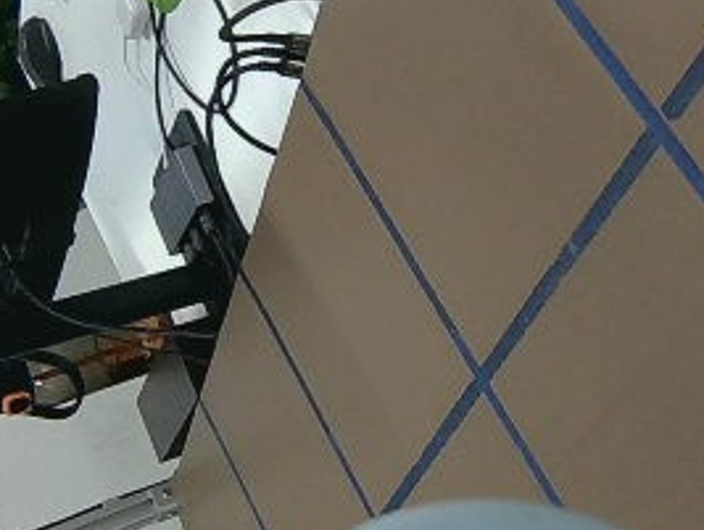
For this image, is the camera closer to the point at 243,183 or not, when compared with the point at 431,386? nope
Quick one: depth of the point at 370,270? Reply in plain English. From the lens, the point at 370,270 is about 81 cm away.
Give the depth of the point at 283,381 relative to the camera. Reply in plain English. In camera coordinates, the point at 283,381 has a depth of 100 cm.
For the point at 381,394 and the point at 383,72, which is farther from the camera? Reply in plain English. Of the point at 381,394 and the point at 383,72, the one farther from the camera is the point at 381,394.
